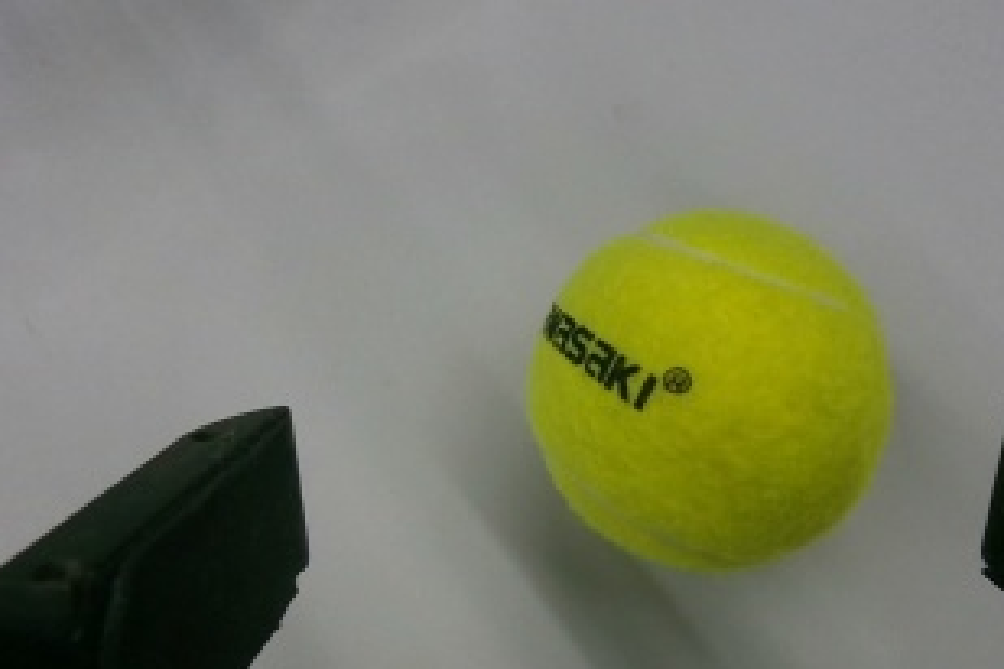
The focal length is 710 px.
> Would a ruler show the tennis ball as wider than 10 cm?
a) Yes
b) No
b
